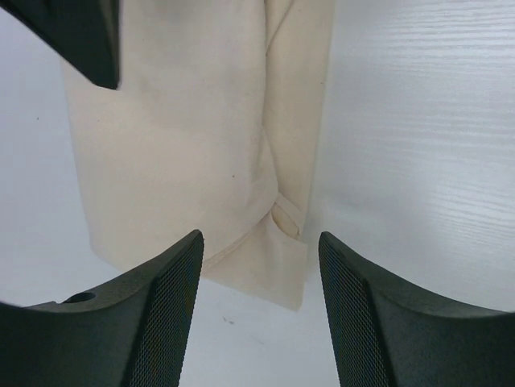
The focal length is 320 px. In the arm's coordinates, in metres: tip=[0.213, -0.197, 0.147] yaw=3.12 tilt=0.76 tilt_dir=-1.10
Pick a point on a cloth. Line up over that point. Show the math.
Cloth: pixel (175, 155)
Spot straight below the gripper: (325, 190)
Offset right in the picture ≈ -0.105 m
Offset up in the picture ≈ 0.030 m
Picture right, in the arm's axes = (cos(yaw), sin(yaw)) = (cos(3.12), sin(3.12)) = (-1.000, 0.022)
Picture up, in the arm's axes = (-sin(yaw), cos(yaw)) = (-0.022, -1.000)
Move = offset right × picture right + offset up × picture up = -0.105 × (-1.000, 0.022) + 0.030 × (-0.022, -1.000) = (0.104, -0.032) m
Target = tip + move = (0.213, -0.197) + (0.104, -0.032) = (0.317, -0.229) m
Length of the move = √(0.104² + (-0.032)²) = 0.109 m
Lined up before moving (within 0.02 m)? 0.109 ≥ 0.02, so no
